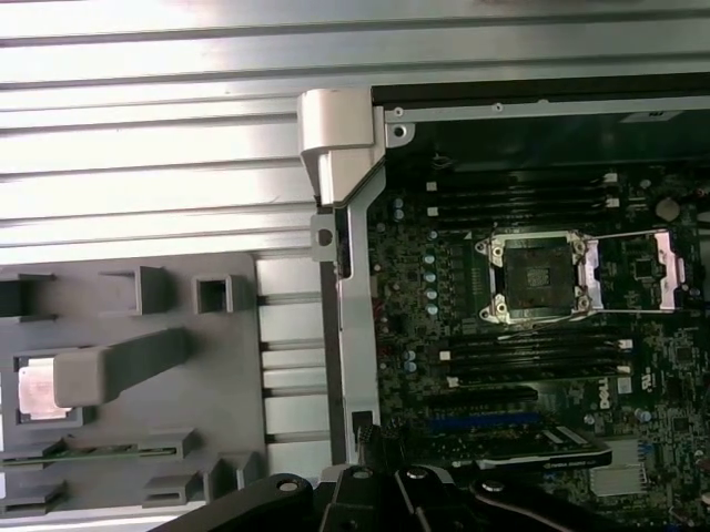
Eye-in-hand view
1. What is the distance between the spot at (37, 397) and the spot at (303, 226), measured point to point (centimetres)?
25.7cm
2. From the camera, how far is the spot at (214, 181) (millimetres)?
382mm
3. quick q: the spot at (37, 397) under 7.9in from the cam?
Nope
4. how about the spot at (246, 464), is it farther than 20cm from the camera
Yep
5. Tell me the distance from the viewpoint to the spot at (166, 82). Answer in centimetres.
38.3cm
